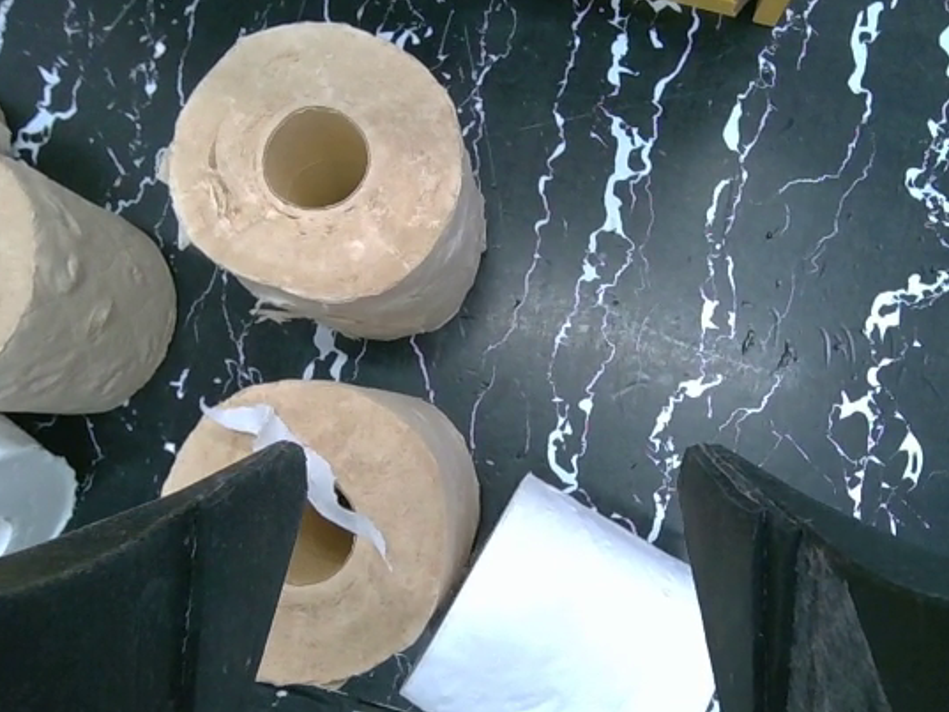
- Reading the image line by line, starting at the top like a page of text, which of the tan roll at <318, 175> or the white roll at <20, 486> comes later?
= the white roll
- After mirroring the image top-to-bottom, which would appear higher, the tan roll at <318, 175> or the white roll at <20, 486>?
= the white roll
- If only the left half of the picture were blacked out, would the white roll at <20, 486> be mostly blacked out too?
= yes
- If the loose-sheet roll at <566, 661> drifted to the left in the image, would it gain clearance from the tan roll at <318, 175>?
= no
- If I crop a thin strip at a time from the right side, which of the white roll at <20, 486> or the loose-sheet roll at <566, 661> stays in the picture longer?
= the white roll
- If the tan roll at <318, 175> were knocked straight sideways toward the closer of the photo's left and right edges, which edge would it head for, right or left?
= left
